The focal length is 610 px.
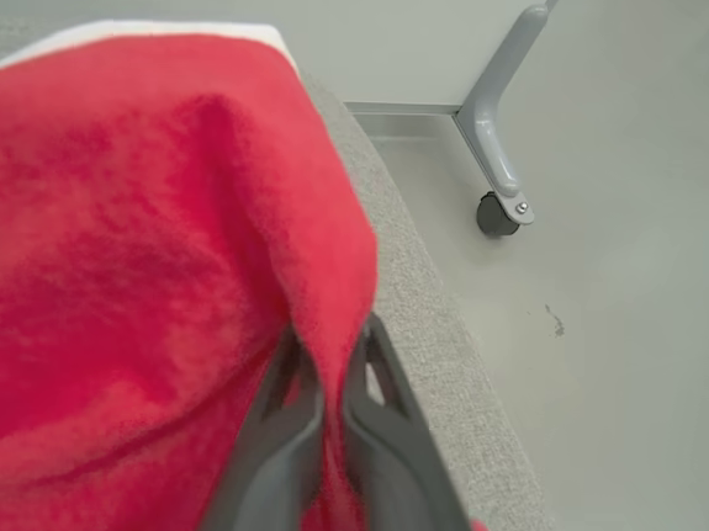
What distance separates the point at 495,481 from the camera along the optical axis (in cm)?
23.2

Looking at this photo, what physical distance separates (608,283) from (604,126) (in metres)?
0.414

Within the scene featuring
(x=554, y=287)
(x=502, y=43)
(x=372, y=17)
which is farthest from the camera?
(x=554, y=287)

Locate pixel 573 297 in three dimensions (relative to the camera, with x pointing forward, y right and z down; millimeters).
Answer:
(909, 320, 47)

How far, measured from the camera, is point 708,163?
4.251 ft

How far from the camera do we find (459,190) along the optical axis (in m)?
0.946

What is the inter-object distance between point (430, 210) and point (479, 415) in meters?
0.659

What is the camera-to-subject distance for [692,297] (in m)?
1.016

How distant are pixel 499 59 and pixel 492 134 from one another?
0.107 m

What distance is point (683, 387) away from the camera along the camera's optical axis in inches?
35.07

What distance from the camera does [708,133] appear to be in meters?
1.375

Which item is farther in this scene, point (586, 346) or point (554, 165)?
point (554, 165)

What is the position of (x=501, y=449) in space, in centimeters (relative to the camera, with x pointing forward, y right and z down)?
(24.4, 5.8, 7.3)

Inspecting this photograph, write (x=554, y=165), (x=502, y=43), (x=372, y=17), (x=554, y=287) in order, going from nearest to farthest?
(x=372, y=17) < (x=502, y=43) < (x=554, y=287) < (x=554, y=165)

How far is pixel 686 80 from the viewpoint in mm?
1480

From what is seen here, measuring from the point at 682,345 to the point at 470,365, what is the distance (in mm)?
815

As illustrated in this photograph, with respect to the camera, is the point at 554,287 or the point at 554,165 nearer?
the point at 554,287

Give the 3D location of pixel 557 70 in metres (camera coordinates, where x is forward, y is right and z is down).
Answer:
(1.275, 0.414, -0.397)

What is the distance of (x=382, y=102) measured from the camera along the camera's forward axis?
81.8 cm

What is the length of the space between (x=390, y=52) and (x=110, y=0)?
1.085ft

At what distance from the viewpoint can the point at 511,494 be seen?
233 millimetres

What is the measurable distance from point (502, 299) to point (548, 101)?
0.547 m
